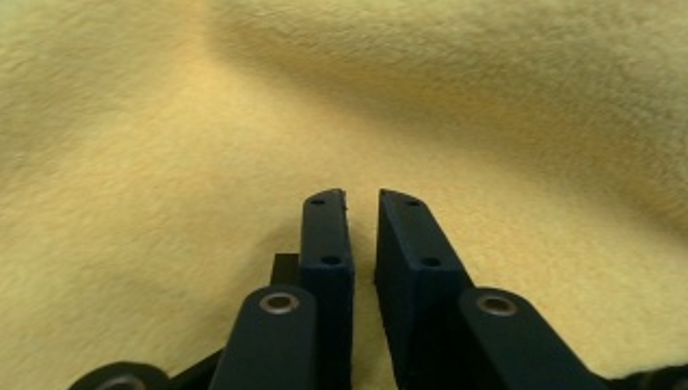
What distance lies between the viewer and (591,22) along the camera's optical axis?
0.438 feet

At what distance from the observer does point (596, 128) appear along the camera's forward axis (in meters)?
0.130

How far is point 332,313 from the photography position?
8.1 cm

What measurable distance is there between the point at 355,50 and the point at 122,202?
0.253ft

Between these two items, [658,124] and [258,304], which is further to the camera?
[658,124]

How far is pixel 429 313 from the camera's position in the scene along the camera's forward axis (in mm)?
80

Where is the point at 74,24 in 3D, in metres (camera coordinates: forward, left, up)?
(0.124, 0.073, 0.046)

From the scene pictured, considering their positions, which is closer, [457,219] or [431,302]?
[431,302]

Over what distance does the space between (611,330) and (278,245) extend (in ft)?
0.280

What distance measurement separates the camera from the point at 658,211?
13.3 cm

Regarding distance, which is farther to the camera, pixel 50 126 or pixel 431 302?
pixel 50 126

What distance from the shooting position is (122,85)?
0.127 metres

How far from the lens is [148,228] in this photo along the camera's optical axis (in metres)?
0.110

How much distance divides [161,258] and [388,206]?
0.054 metres

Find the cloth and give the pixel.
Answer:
[182, 107]

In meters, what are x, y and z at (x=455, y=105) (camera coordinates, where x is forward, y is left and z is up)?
(0.138, -0.032, 0.026)

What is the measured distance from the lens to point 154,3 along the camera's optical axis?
0.132 metres

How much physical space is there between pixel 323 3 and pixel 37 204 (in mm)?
95
